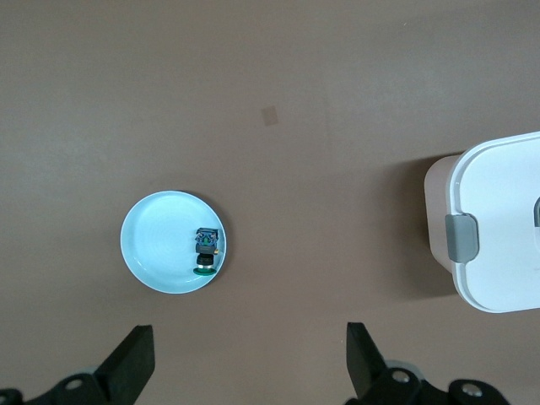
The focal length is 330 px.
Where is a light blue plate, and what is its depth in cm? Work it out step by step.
Position in the image: (160, 227)
Endpoints: (121, 242), (225, 242)
Size in the image = 225 − 121 = 104 px
Real size ≈ 18.4 cm
Depth = focal length × real size ÷ size in the image = 330 × 18.4 ÷ 104 = 58.4 cm
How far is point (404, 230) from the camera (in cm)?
57.9
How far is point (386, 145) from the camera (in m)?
0.558
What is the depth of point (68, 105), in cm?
55.3
